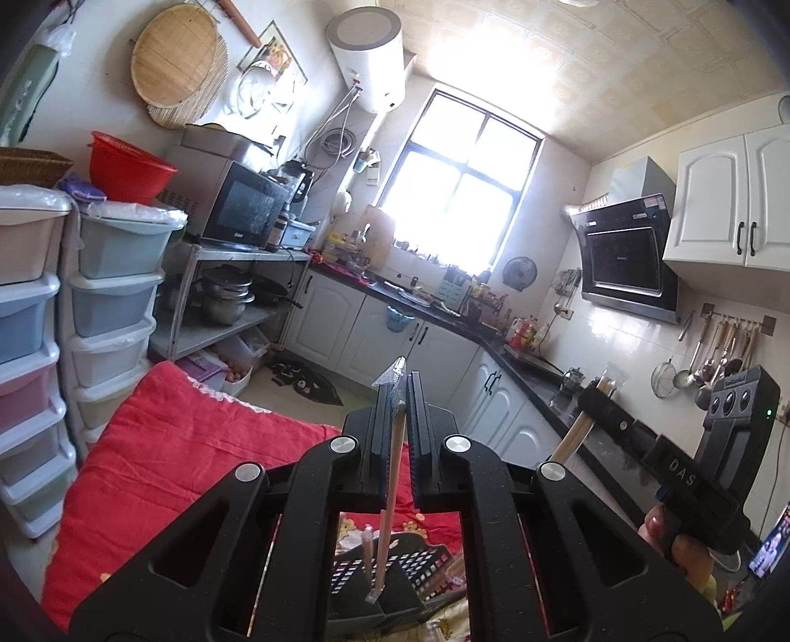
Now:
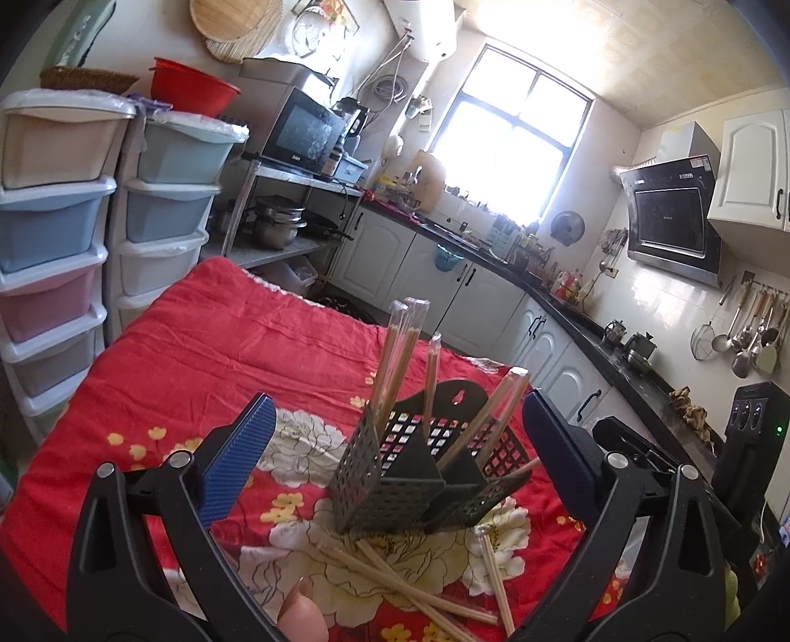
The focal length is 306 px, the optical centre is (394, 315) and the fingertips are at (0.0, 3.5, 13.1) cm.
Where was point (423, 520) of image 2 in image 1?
[376, 627]
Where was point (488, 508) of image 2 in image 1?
[435, 611]
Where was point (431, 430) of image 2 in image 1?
[372, 567]
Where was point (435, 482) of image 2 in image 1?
[377, 616]
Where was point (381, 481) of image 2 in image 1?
[330, 623]
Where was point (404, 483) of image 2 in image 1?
[348, 621]
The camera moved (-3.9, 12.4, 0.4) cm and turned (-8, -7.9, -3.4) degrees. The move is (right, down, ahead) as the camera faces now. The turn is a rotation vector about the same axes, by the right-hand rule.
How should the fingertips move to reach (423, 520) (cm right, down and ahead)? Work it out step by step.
Same point in image 1: (376, 627)
Lens distortion: too large to triangulate
Estimated depth ~ 26.2 cm
Right of the camera ~ 3.0 cm
Down from the camera ~ 21.2 cm
Offset = (right, down, depth) - fingertips = (3.0, 21.2, 26.2) - (0.0, 3.5, 13.1) = (3.0, 17.7, 13.1) cm
Between the fingers? no
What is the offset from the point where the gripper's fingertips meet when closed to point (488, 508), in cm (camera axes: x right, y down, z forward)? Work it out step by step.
Same point in image 1: (435, 611)
Lens distortion: too large to triangulate
Estimated depth ~ 28.0 cm
Right of the camera ~ 10.5 cm
Down from the camera ~ 21.7 cm
Offset = (right, down, depth) - fingertips = (10.5, 21.7, 28.0) - (0.0, 3.5, 13.1) = (10.5, 18.2, 14.9) cm
Between the fingers? no
